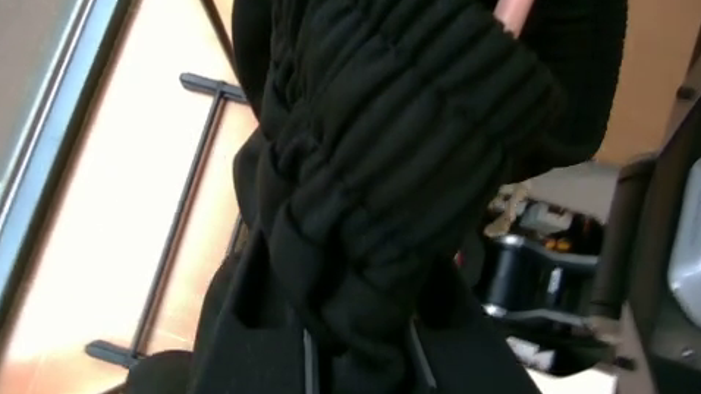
Query: Could you estimate how far point (65, 87) is from the camera?
Result: Its depth is about 1.29 meters.
Query: I need to know which is nearer the camera, point (122, 6) or point (676, 265).
Result: The closer one is point (676, 265).
Query: camera to point (52, 280) distance pls
Result: Point (52, 280) sits about 1.23 meters away.
